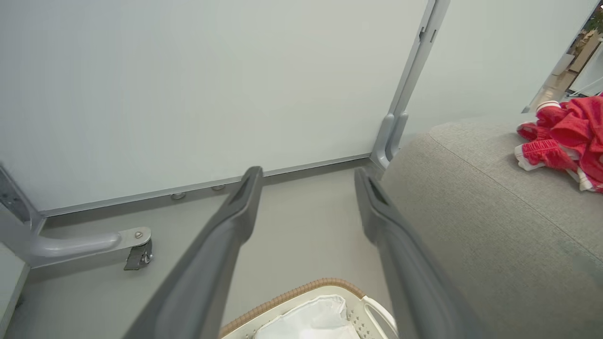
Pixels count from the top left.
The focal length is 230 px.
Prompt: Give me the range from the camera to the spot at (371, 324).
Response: around 34.7 cm

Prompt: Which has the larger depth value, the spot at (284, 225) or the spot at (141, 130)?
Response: the spot at (284, 225)

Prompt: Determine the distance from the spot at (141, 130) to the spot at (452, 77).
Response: around 93.8 cm

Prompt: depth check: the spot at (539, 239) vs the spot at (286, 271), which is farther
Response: the spot at (286, 271)

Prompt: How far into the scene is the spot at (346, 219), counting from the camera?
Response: around 67.8 cm

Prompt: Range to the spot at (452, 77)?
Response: around 78.4 cm

